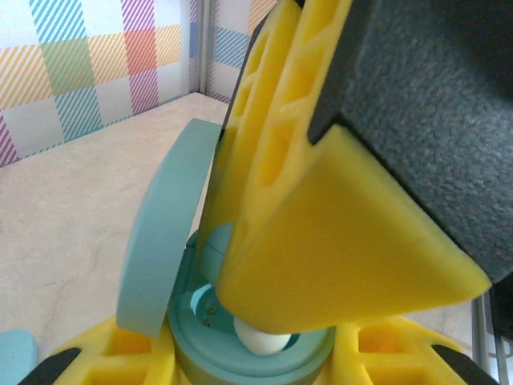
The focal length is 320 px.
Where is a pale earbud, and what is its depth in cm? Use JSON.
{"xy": [260, 341], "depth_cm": 6.2}
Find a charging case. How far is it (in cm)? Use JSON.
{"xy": [240, 372], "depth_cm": 6.3}
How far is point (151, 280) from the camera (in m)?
0.055
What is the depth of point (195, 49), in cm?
84.5
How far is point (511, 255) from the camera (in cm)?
4.1
